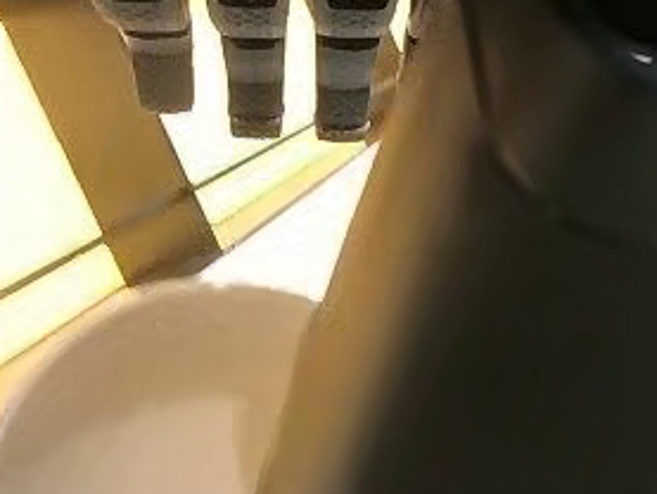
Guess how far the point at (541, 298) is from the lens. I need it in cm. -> 6.1
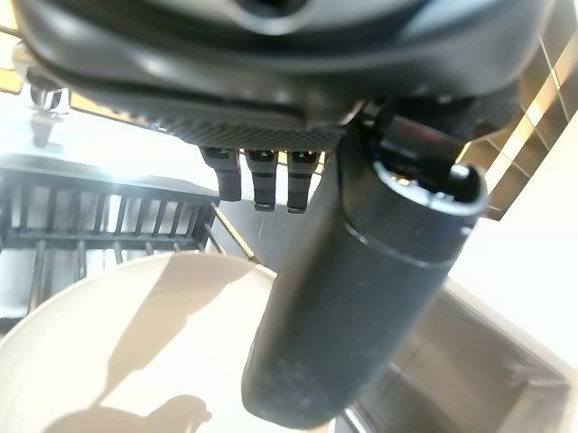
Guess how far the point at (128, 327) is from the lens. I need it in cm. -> 15.4
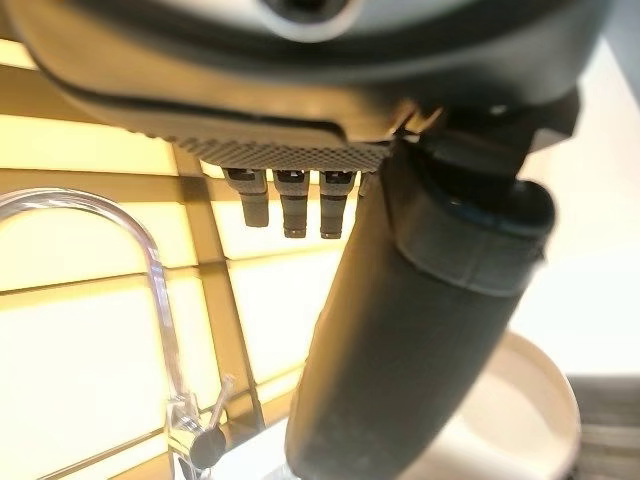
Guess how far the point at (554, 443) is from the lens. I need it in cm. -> 36.5
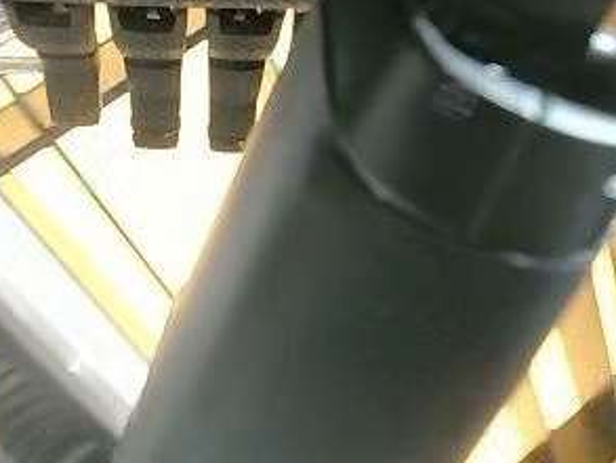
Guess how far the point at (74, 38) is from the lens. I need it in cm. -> 11.8
